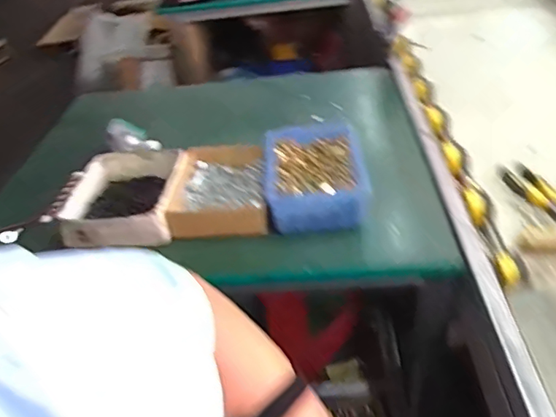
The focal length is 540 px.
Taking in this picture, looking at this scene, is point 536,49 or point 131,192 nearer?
point 131,192

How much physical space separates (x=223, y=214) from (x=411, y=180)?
63.3cm

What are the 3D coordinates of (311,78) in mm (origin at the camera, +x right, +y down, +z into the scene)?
(72, -277, 1158)

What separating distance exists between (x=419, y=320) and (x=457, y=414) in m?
0.32

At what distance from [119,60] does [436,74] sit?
1308 mm

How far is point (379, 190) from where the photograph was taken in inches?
51.35

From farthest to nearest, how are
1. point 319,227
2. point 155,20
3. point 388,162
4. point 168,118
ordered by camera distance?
point 155,20 > point 388,162 > point 168,118 > point 319,227

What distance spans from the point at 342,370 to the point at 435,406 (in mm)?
321

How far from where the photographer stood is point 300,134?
88.6 centimetres

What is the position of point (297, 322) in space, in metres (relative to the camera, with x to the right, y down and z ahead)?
(0.047, 0.279, 1.329)

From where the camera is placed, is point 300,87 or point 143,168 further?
point 300,87

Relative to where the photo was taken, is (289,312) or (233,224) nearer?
(233,224)

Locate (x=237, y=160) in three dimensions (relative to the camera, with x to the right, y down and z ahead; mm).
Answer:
(-63, -75, 844)

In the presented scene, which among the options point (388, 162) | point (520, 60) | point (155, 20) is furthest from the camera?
point (155, 20)

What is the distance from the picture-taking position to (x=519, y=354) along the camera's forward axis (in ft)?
1.73

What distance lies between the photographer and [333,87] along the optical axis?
1.15 m

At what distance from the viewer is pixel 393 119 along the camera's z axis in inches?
46.82

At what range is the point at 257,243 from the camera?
718 mm

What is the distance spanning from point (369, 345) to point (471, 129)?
636 millimetres

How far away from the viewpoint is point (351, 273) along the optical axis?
26.18 inches

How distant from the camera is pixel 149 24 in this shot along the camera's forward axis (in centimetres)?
266.9

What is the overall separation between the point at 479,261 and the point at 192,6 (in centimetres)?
154.2

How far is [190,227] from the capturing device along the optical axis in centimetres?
72.7
